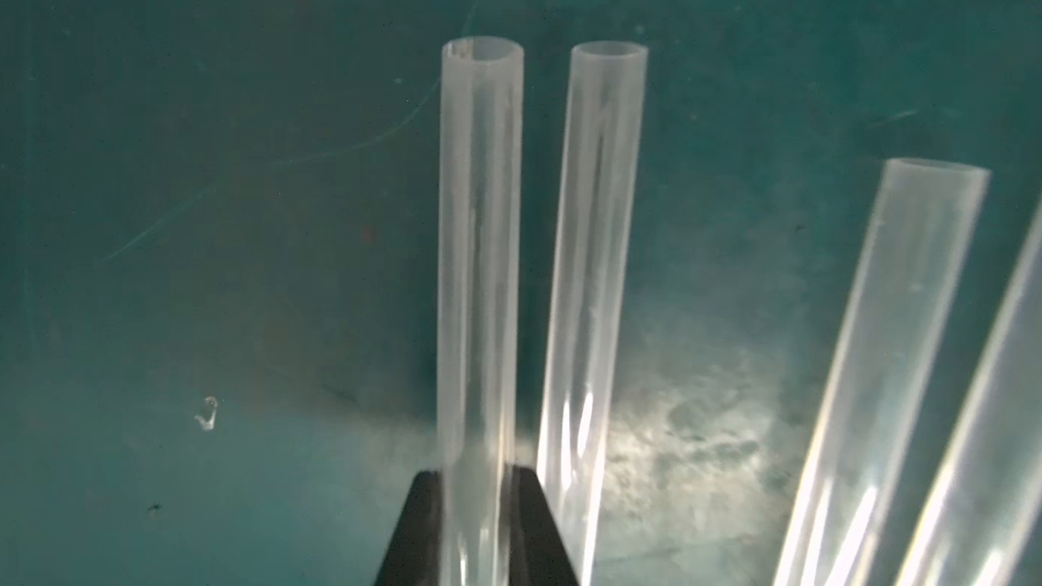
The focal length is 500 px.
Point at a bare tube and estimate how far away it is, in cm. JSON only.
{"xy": [480, 112], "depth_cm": 10.7}
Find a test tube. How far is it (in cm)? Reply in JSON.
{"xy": [931, 195], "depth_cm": 10.3}
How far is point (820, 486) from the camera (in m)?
0.112
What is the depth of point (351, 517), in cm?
12.2
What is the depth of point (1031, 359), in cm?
10.5
